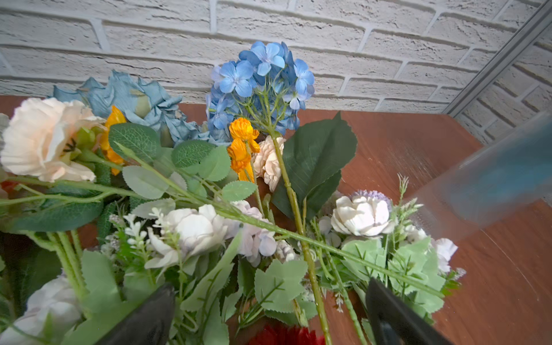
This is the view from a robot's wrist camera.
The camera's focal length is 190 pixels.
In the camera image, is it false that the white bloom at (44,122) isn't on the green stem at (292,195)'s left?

yes

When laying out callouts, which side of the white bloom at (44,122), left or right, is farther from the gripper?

left

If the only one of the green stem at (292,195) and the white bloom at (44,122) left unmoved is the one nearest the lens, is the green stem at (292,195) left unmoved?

no

